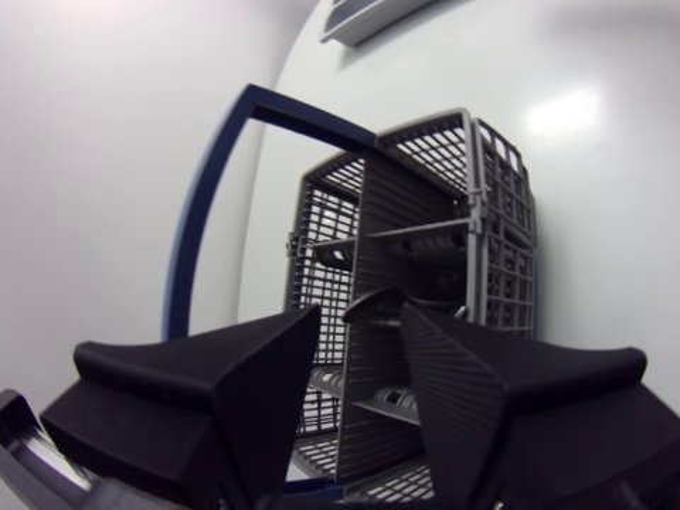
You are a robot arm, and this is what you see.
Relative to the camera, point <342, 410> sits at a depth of 17.1 centimeters.
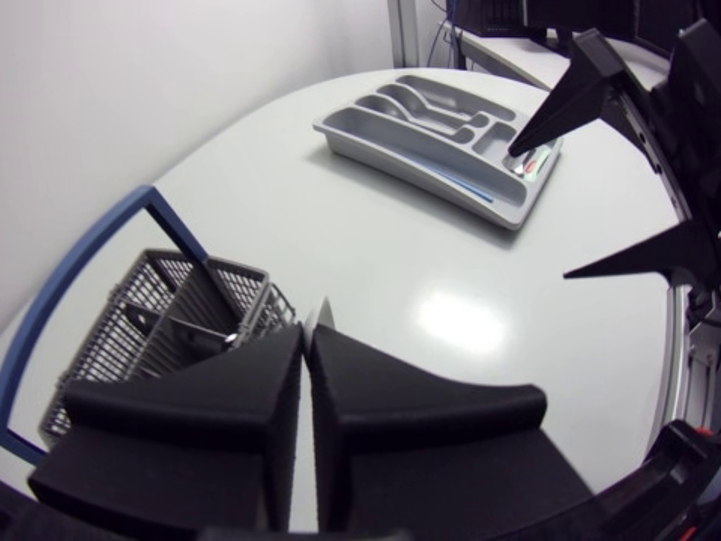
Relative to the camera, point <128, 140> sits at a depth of 49.8 centimeters.
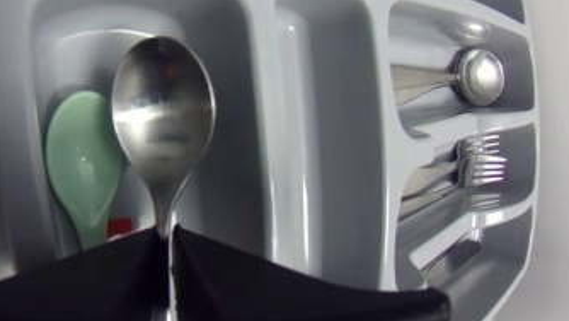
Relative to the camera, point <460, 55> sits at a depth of 26.9 centimeters.
